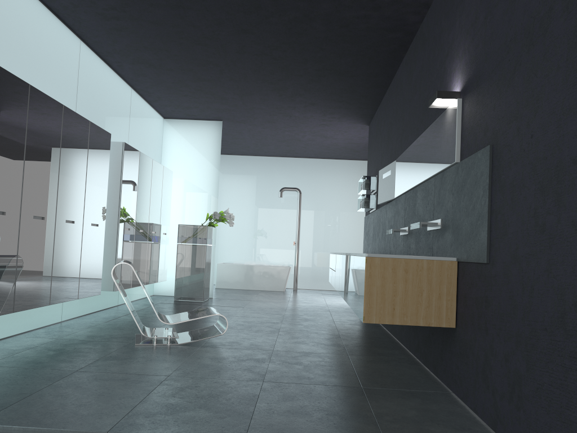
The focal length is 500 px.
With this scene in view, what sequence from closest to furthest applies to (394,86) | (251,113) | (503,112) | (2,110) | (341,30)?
(503,112) → (2,110) → (341,30) → (394,86) → (251,113)

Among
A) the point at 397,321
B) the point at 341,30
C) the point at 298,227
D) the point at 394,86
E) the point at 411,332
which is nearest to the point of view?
the point at 397,321

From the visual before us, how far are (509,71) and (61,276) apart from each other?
496cm

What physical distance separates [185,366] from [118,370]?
1.87 feet

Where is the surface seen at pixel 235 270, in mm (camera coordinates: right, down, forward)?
(-1403, 1130, 13158)

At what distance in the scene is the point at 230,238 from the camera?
14392 mm

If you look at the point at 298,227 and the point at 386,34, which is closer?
the point at 386,34

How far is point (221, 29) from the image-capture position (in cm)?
623

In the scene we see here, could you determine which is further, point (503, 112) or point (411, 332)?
point (411, 332)

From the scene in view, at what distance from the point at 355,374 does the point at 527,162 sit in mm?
2467

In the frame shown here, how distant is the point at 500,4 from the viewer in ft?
11.0

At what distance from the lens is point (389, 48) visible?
6546 millimetres

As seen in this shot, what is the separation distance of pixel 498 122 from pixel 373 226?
5682mm

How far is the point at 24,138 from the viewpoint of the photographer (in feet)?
15.8

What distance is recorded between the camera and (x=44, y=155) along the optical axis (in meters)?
5.19

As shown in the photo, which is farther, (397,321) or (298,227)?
(298,227)

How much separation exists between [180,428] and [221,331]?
8.91 ft

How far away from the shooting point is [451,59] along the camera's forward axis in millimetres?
4485

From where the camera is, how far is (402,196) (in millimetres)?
6422

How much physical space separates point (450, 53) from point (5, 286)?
4.61 m

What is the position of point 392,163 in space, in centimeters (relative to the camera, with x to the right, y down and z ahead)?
(147, -90, 707)

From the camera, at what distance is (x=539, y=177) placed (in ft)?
8.79

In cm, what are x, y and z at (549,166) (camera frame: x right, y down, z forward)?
(134, -31, 257)
